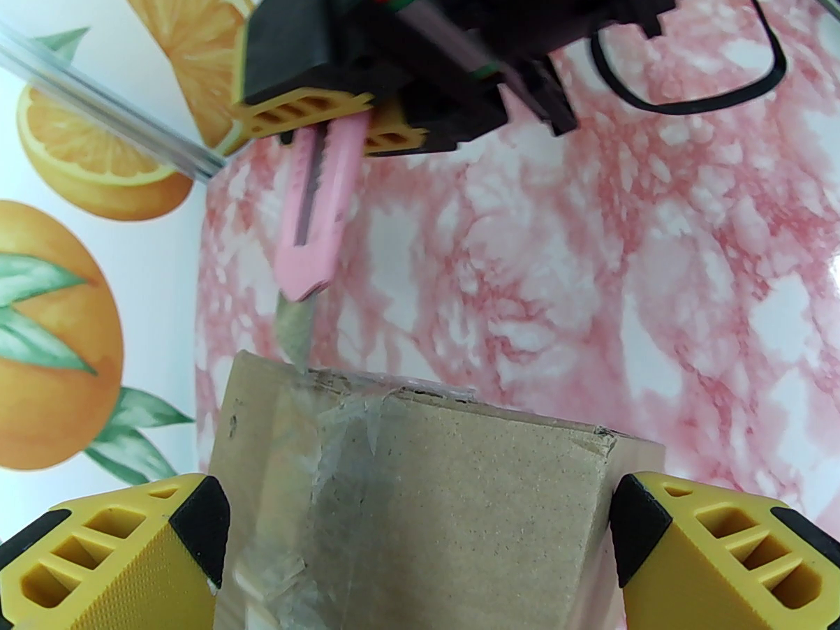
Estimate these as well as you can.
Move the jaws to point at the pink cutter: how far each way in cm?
left by 2, up by 5
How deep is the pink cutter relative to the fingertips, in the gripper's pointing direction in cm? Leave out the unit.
8
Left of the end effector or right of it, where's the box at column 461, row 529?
right
